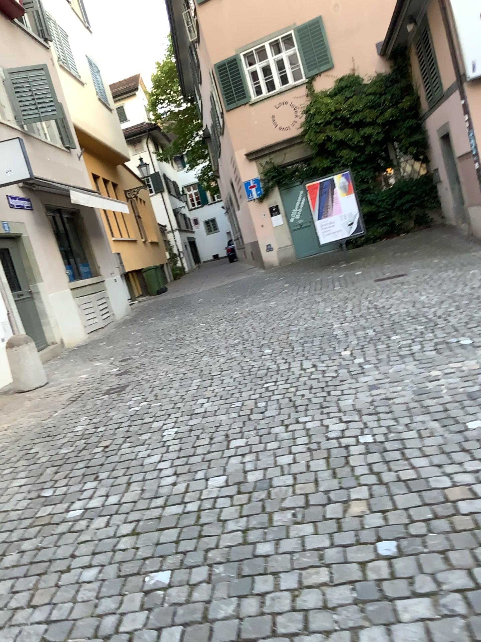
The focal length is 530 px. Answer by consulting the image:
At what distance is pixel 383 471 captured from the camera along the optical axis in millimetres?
2688

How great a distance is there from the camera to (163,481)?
3.13m

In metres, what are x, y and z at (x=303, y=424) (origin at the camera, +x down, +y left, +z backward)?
(0.72, -0.42, -3.51)

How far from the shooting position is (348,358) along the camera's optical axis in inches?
184

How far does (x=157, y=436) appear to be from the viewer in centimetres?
388

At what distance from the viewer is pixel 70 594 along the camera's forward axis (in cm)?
228

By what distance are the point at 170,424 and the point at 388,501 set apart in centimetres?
205

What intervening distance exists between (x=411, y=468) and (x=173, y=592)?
1.28 meters

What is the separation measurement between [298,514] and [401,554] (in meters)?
0.56

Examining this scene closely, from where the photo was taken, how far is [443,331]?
189 inches

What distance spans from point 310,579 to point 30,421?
142 inches

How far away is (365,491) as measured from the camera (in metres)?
2.54

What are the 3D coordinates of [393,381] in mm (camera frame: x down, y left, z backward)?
(493, -1131, -3922)

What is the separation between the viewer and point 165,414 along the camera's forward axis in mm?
4344

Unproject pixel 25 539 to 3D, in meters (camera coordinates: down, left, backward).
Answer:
(1.19, 1.14, -2.83)

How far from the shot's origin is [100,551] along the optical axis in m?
2.55

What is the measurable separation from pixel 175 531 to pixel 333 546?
0.80 meters
